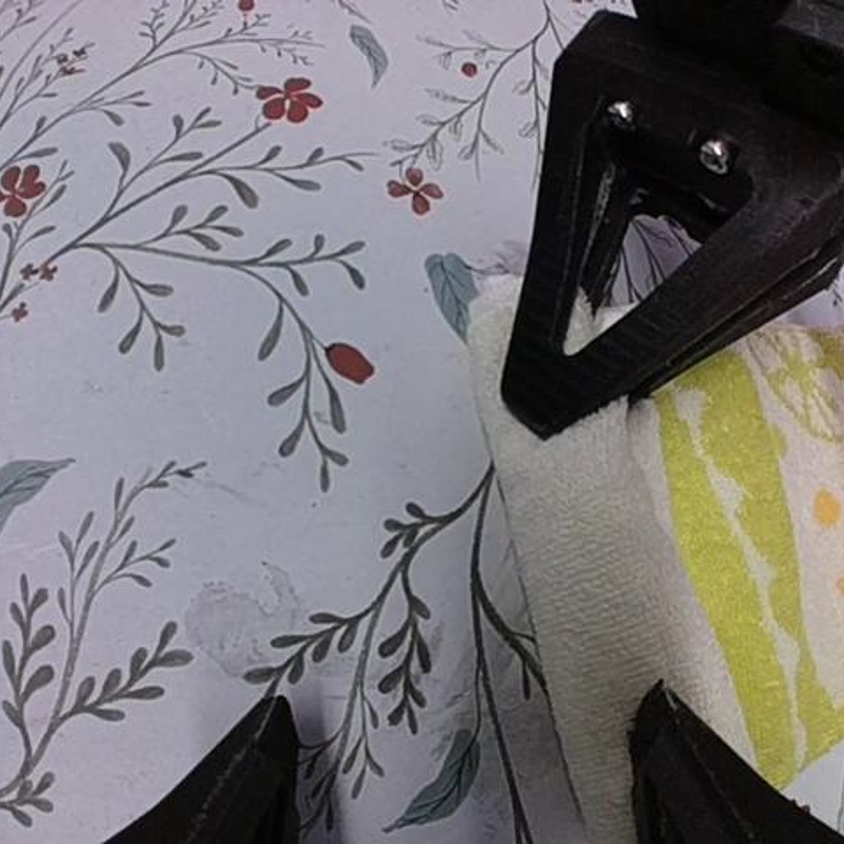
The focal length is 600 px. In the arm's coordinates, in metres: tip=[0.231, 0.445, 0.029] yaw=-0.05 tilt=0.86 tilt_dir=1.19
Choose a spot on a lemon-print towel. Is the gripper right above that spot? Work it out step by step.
Lemon-print towel: pixel (742, 537)
Spot straight below the gripper: (431, 711)
Offset right in the picture ≈ 0.068 m
Offset up in the picture ≈ 0.033 m
Picture right, in the arm's axes = (cos(yaw), sin(yaw)) = (cos(-0.05), sin(-0.05)) = (0.999, -0.050)
Picture up, in the arm's axes = (-sin(yaw), cos(yaw)) = (0.050, 0.999)
Move = offset right × picture right + offset up × picture up = 0.068 × (0.999, -0.050) + 0.033 × (0.050, 0.999) = (0.070, 0.030) m
Target = tip + move = (0.231, 0.445) + (0.070, 0.030) = (0.301, 0.475) m
Length of the move = √(0.070² + 0.030²) = 0.076 m
Lined up (within 0.02 m)? 0.076 ≥ 0.02, so no
